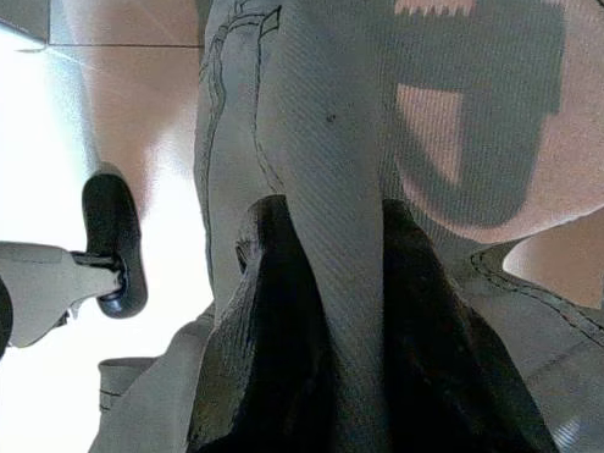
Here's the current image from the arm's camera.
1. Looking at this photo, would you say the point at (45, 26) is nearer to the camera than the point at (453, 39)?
no
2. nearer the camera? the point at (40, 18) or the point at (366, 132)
the point at (366, 132)
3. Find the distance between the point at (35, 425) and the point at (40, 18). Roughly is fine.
0.54m
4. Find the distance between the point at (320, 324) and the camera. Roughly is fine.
0.06m
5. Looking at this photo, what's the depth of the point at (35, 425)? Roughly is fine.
0.69m
